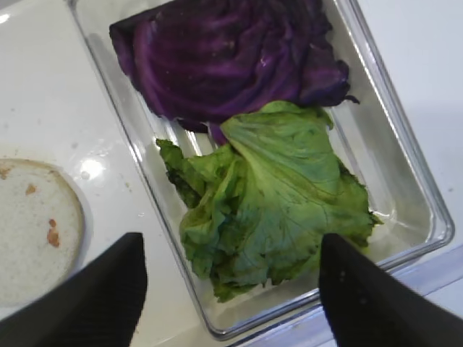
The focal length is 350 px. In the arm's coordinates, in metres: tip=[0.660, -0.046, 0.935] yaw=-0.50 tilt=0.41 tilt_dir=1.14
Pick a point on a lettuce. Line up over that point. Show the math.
Lettuce: pixel (271, 203)
Where the gripper would land: (235, 227)
Gap right in the picture ≈ 0.020 m
Gap up in the picture ≈ 0.012 m
Picture right, in the arm's axes = (cos(yaw), sin(yaw)) = (cos(-0.50), sin(-0.50)) = (0.878, -0.479)
Picture up, in the arm's axes = (-sin(yaw), cos(yaw)) = (0.479, 0.878)
Move = gap right * picture right + gap up * picture up = 0.020 * (0.878, -0.479) + 0.012 * (0.479, 0.878) = (0.023, 0.001) m
Target = tip + move = (0.660, -0.046) + (0.023, 0.001) = (0.683, -0.045) m
Length of the move = sqrt(0.023^2 + 0.001^2) = 0.023 m
Lined up before the move (within 0.02 m)? 0.023 >= 0.02, so no
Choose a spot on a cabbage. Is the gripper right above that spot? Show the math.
Cabbage: pixel (231, 61)
Where the gripper would land: (235, 227)
Gap right in the picture ≈ -0.002 m
Gap up in the picture ≈ 0.087 m
Picture right, in the arm's axes = (cos(yaw), sin(yaw)) = (cos(-0.50), sin(-0.50)) = (0.878, -0.479)
Picture up, in the arm's axes = (-sin(yaw), cos(yaw)) = (0.479, 0.878)
Move = gap right * picture right + gap up * picture up = -0.002 * (0.878, -0.479) + 0.087 * (0.479, 0.878) = (0.040, 0.077) m
Target = tip + move = (0.660, -0.046) + (0.040, 0.077) = (0.700, 0.031) m
Length of the move = sqrt(0.040^2 + 0.077^2) = 0.087 m
Lined up (within 0.02 m)? 0.087 >= 0.02, so no
